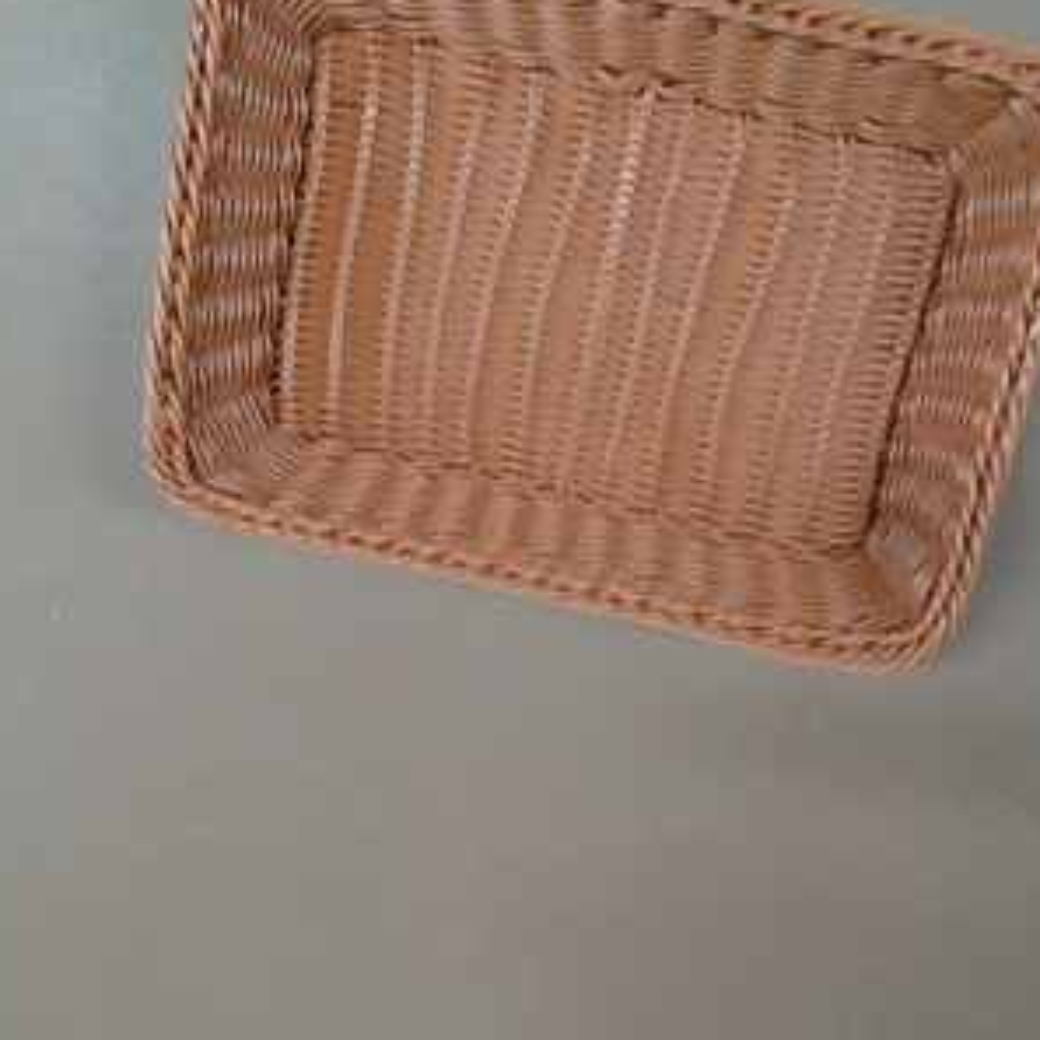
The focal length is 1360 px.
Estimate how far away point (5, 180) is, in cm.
58.8
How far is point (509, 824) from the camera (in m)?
0.655
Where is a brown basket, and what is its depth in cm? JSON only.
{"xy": [597, 278], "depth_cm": 58.3}
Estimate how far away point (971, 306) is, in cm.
55.0
